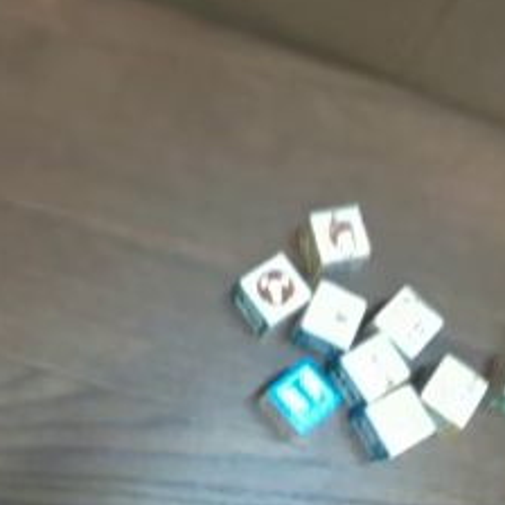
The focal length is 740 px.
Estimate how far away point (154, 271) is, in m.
0.425
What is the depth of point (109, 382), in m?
0.403
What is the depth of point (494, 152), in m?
0.490
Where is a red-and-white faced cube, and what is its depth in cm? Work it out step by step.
Location: (334, 235)
Edge pixels: (300, 245), (367, 232)
Size in pixels = sqrt((367 - 300)**2 + (245 - 232)**2) = 68 px
Actual size ~ 3.9 cm
Distance = focal length * actual size / size in pixels = 740 * 3.9 / 68 = 42.4 cm
